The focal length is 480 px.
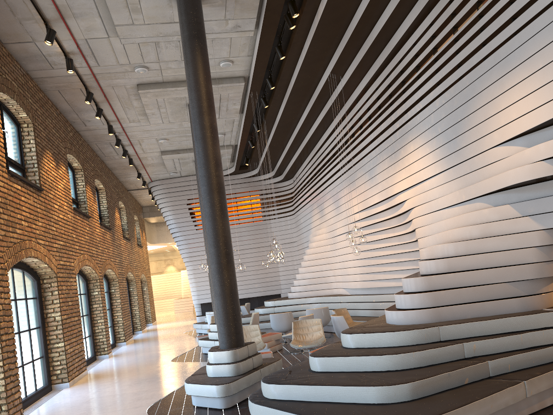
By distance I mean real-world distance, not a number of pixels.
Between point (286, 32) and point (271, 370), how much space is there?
609cm

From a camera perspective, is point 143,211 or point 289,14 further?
point 143,211

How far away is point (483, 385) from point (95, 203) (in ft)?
39.8

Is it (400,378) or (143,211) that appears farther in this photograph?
(143,211)

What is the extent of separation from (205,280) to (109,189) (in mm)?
5510

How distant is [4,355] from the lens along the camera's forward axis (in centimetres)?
652

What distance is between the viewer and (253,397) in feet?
16.9

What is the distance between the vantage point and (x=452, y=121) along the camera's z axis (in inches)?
271

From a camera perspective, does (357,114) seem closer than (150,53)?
No

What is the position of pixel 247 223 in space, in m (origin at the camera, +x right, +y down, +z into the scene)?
(-1.18, 0.68, 19.72)

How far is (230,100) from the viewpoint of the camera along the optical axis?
12.0 meters

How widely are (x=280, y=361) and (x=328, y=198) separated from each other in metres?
6.99

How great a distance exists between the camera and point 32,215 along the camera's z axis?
28.3 feet

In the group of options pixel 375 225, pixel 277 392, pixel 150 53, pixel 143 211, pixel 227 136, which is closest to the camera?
pixel 277 392

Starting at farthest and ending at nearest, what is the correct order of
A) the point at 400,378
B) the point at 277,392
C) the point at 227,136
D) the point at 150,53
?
the point at 227,136 → the point at 150,53 → the point at 277,392 → the point at 400,378

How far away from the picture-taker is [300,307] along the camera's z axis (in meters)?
13.9

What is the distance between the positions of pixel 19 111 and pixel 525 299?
8799 millimetres

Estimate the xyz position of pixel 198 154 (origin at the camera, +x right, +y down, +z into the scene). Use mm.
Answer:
(-1144, -772, 7209)

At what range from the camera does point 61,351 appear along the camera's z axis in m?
9.21

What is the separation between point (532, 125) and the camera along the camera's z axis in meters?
5.30

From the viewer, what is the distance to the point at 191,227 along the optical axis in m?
19.9

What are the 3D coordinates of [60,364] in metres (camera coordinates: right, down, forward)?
(-4.24, 3.07, 9.17)

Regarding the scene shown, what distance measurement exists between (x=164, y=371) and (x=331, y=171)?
6.72 m
